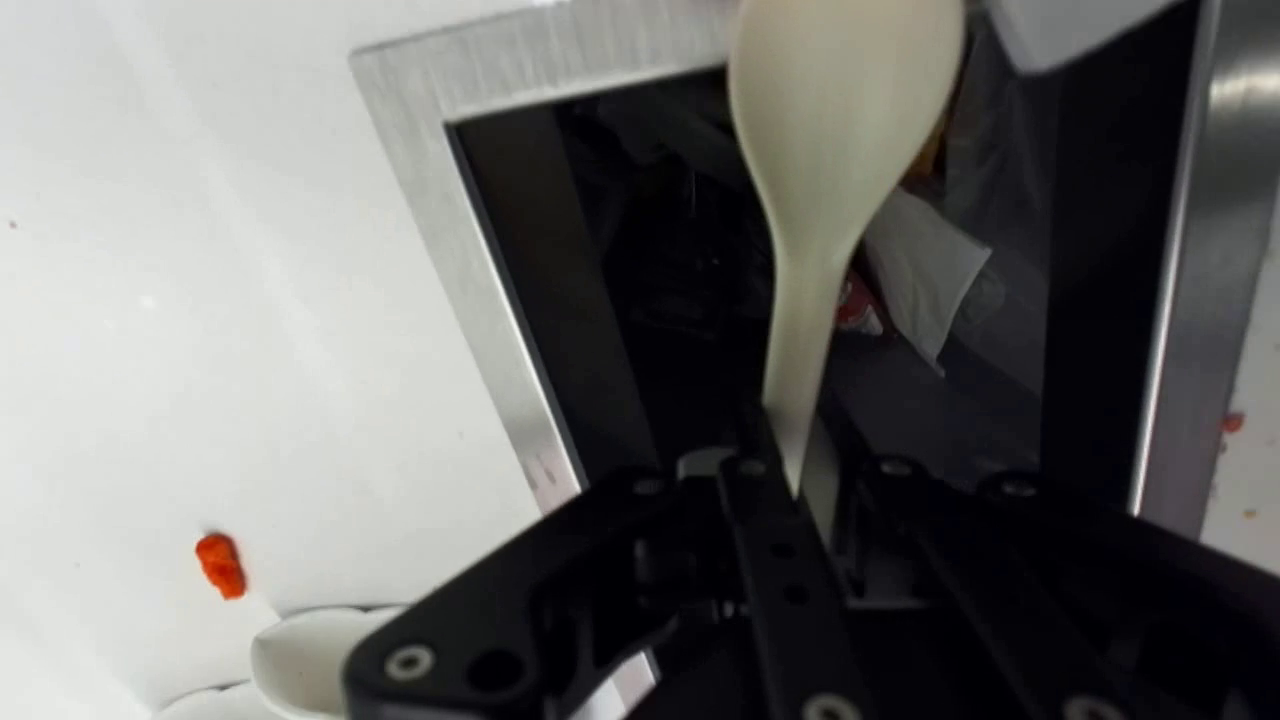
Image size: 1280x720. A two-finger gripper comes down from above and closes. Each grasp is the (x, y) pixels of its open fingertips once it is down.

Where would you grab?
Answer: [[190, 561], [269, 567]]

